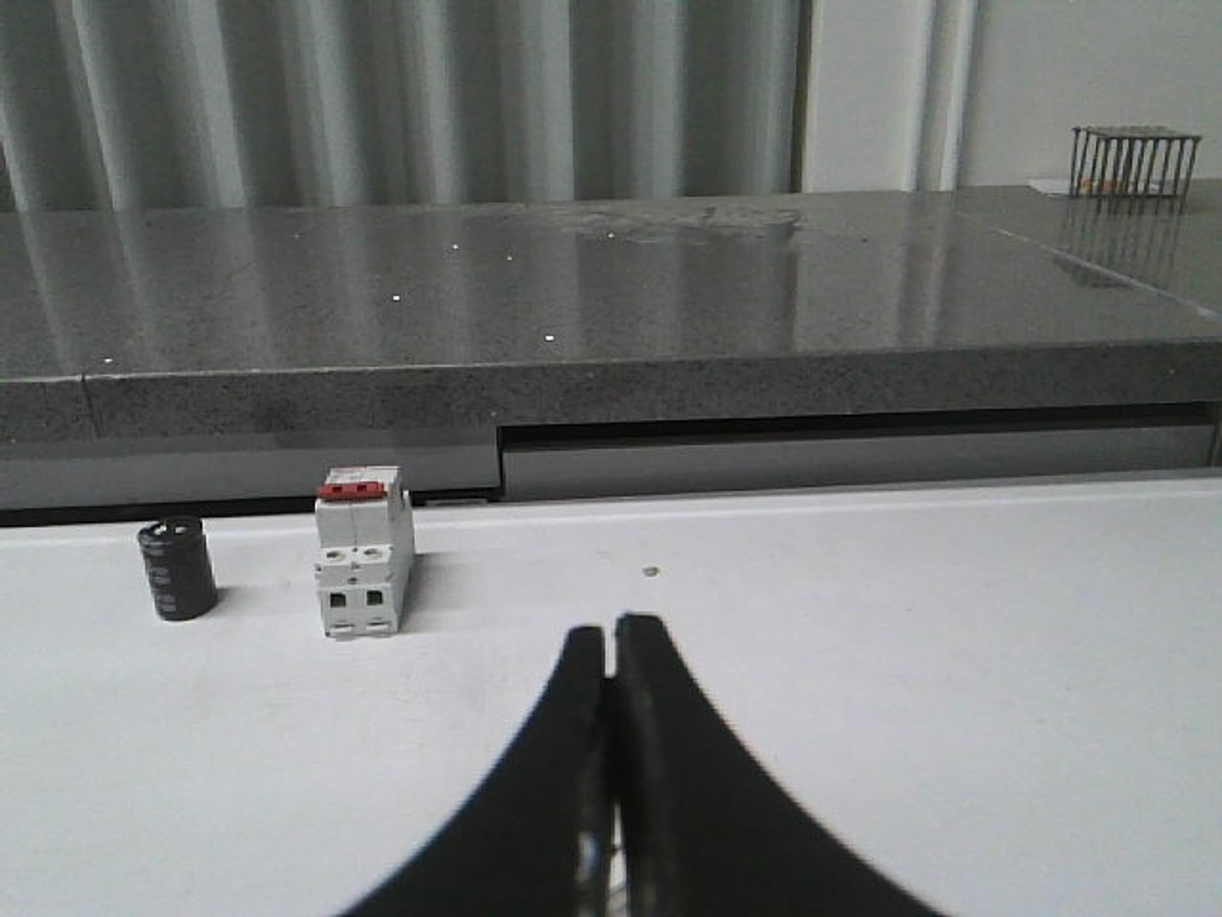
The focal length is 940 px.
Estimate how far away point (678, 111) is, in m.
1.024
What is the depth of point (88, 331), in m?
0.617
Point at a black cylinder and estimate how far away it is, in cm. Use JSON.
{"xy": [176, 562], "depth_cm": 46.6}
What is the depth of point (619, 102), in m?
1.055
